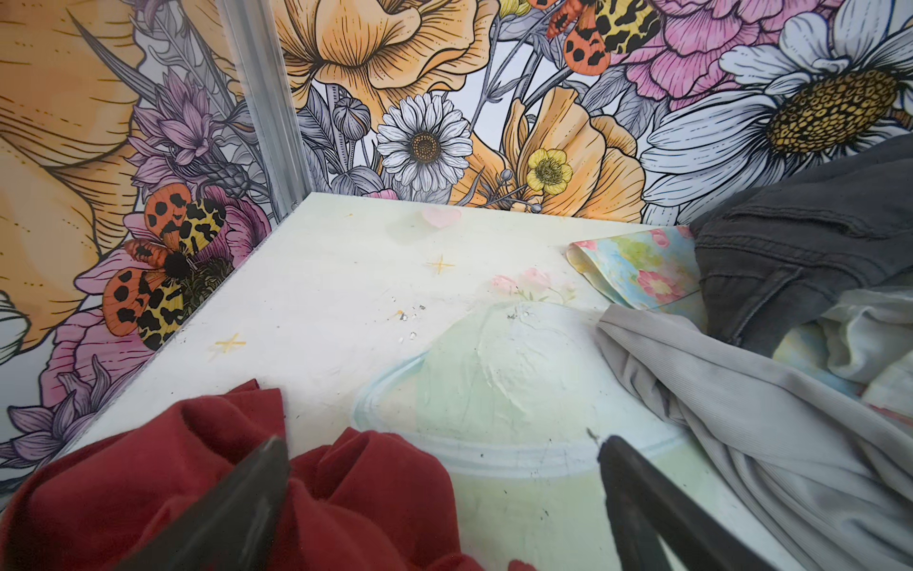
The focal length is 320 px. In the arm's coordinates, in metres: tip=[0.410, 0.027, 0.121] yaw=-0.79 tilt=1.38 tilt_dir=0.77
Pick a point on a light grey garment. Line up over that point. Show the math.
Light grey garment: at (810, 455)
Spot straight below the gripper: (438, 545)
Offset right in the image ≈ 0.194 m
Offset up in the image ≈ 0.032 m
Image right, in the arm's axes = (cos(yaw), sin(yaw)) = (cos(-0.79), sin(-0.79)) = (0.704, -0.710)
Image up, in the arm's axes = (-sin(yaw), cos(yaw)) = (0.710, 0.704)
Move = offset right × image right + offset up × image up = 0.194 × (0.704, -0.710) + 0.032 × (0.710, 0.704) = (0.159, -0.115) m
Target = tip + move = (0.410, 0.027) + (0.159, -0.115) = (0.569, -0.088) m
Length of the move = √(0.159² + (-0.115)²) = 0.196 m
Already lined up (within 0.02 m)? 0.196 ≥ 0.02, so no
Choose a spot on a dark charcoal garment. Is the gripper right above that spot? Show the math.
Dark charcoal garment: at (813, 236)
Spot straight below the gripper: (438, 545)
Offset right in the image ≈ 0.247 m
Offset up in the image ≈ 0.134 m
Image right, in the arm's axes = (cos(yaw), sin(yaw)) = (cos(-0.79), sin(-0.79)) = (0.704, -0.710)
Image up, in the arm's axes = (-sin(yaw), cos(yaw)) = (0.710, 0.704)
Move = offset right × image right + offset up × image up = 0.247 × (0.704, -0.710) + 0.134 × (0.710, 0.704) = (0.269, -0.081) m
Target = tip + move = (0.410, 0.027) + (0.269, -0.081) = (0.679, -0.054) m
Length of the move = √(0.269² + (-0.081)²) = 0.281 m
Lined up (within 0.02 m)? 0.281 ≥ 0.02, so no
